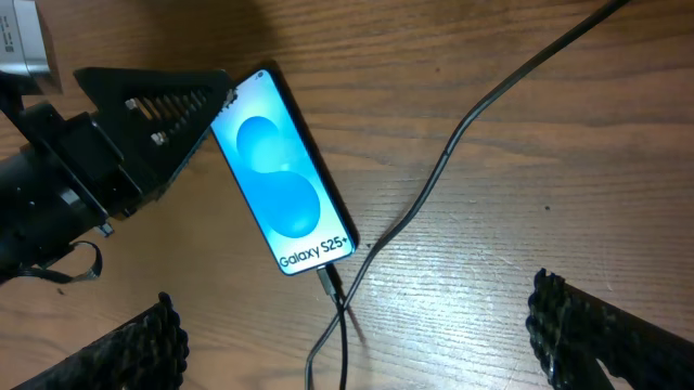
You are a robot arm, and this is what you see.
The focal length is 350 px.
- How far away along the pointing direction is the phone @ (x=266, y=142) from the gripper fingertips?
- It's 0.193 m.
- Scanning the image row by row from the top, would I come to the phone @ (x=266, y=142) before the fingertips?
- Yes.
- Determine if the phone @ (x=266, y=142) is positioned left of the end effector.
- yes
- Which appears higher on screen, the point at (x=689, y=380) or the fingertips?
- The fingertips are higher in the image.
